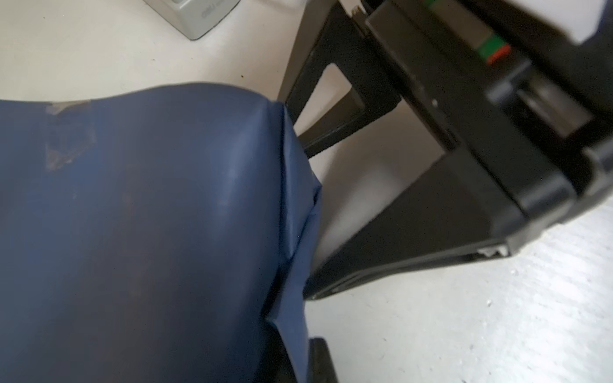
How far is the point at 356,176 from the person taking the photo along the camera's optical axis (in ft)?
0.538

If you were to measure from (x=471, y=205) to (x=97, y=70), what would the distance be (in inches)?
11.42

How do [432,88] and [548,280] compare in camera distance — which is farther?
[548,280]

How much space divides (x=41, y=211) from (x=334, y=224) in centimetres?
12.3

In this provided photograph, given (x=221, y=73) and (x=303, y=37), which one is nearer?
(x=303, y=37)

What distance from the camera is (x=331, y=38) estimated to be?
11.8 cm

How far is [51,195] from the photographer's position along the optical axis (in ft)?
0.352

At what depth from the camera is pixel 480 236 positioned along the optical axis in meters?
0.069

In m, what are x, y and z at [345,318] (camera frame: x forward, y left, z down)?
(0.143, -0.019, 0.058)

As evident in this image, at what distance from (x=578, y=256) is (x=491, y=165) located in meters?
0.106

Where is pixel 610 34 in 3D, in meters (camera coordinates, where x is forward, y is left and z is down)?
(0.061, -0.064, -0.031)

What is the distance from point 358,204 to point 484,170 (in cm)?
9.1

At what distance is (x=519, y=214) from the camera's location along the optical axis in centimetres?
6.5

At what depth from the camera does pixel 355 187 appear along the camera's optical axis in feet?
0.532

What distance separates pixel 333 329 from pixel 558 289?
0.101m

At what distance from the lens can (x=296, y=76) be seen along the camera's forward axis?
0.416 feet

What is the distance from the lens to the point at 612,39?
61mm

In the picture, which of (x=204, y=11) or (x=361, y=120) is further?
(x=204, y=11)

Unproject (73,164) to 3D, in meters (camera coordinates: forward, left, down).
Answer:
(0.110, 0.087, -0.010)

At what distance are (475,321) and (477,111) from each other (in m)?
0.100

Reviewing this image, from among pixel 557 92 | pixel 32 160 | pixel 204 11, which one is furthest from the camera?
pixel 204 11

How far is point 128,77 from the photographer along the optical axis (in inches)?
9.08

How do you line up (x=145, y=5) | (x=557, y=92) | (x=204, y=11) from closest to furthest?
(x=557, y=92) < (x=204, y=11) < (x=145, y=5)
